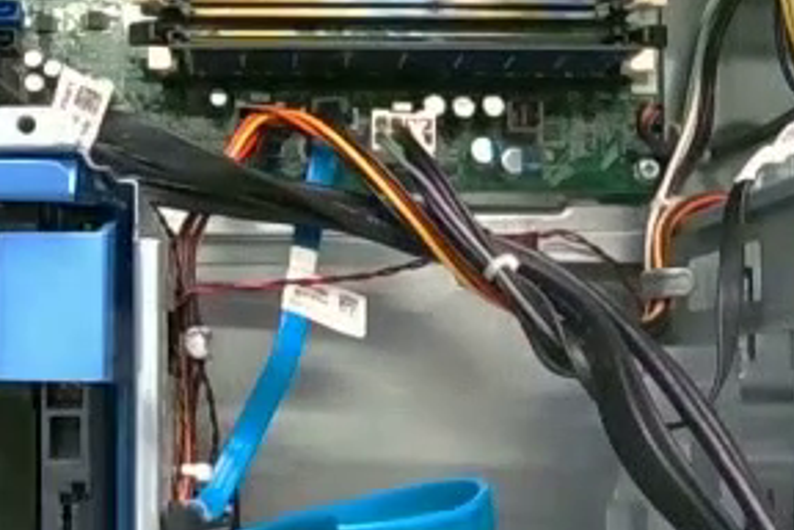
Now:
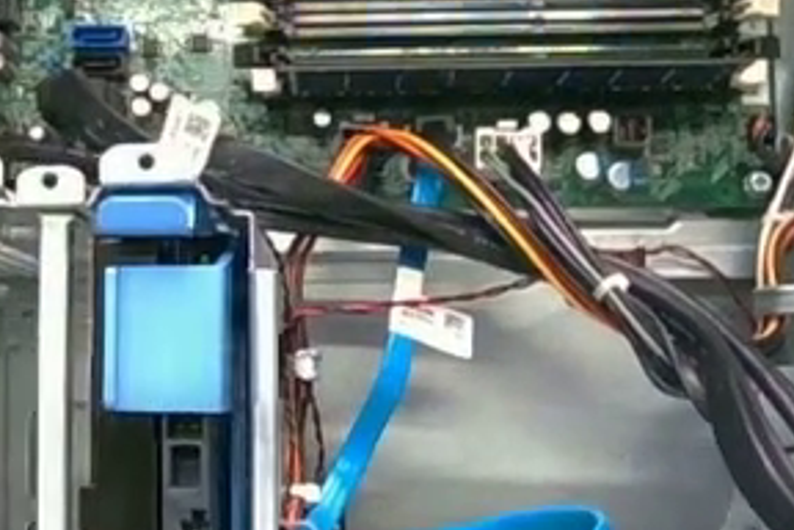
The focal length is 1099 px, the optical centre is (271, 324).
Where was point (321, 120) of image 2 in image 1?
[217, 99]
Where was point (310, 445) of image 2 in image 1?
[203, 426]
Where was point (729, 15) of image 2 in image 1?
[619, 4]
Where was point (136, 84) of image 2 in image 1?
[30, 60]
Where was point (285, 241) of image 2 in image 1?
[178, 219]
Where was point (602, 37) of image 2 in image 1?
[496, 23]
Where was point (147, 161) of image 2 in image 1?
[27, 124]
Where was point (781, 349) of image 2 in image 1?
[667, 331]
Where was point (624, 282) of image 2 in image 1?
[514, 262]
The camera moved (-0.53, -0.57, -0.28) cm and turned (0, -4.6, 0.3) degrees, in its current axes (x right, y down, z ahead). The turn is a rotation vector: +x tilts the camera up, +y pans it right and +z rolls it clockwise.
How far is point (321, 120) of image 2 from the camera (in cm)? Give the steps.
Match in image 1: (217, 99)
Lens distortion: small
With the camera's turn undone = (217, 99) rotated by (0, 4.6, -0.3) degrees = (304, 99)
Shift in y = 99 - 120 = -21 px
Pixels from centre = 99 - 324 = -225 px
Depth = (focal length * move down - pixels from centre * move ahead) / shift = (1099 * (-0.57) - (-225) * (-0.28)) / (-21) = (-626.43 - 63) / (-21) = -689.43 / (-21) = 32.8 cm
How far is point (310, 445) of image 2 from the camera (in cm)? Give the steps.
Match in image 1: (203, 426)
Lens distortion: small
With the camera's turn undone = (203, 426) rotated by (0, 4.6, -0.3) degrees = (292, 426)
Shift in y = 426 - 445 = -19 px
Pixels from centre = 426 - 324 = 102 px
Depth = (focal length * move down - pixels from centre * move ahead) / shift = (1099 * (-0.57) - 102 * (-0.28)) / (-19) = (-626.43 - (-28.56)) / (-19) = -597.87 / (-19) = 31.5 cm
